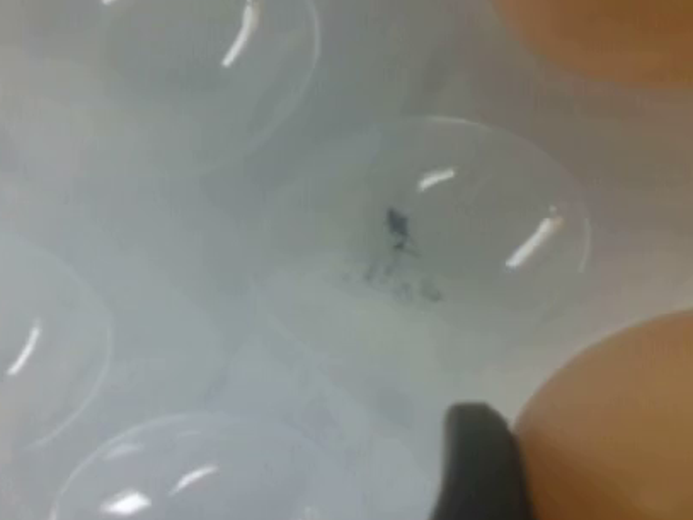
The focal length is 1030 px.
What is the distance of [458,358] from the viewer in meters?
0.157

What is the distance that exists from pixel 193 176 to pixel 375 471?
0.177 feet

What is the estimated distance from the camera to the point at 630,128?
5.88 inches

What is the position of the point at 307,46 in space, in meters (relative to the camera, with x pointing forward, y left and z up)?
(0.152, 0.006, 0.031)

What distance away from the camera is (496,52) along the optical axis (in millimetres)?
149

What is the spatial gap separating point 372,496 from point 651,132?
0.070m

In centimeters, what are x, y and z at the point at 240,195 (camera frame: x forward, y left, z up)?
(15.7, 1.6, 1.0)

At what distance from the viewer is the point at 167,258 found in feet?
0.525

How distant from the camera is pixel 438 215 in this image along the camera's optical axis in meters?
0.154

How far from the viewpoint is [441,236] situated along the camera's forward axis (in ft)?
0.507

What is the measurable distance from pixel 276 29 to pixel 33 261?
53 millimetres

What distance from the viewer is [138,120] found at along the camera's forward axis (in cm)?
15.7

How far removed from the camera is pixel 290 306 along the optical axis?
15.9 cm

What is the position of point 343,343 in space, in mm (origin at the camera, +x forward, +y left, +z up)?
(159, 1, -13)

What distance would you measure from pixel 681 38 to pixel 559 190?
3.2 centimetres

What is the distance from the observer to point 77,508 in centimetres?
17.0

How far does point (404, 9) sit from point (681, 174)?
0.153ft
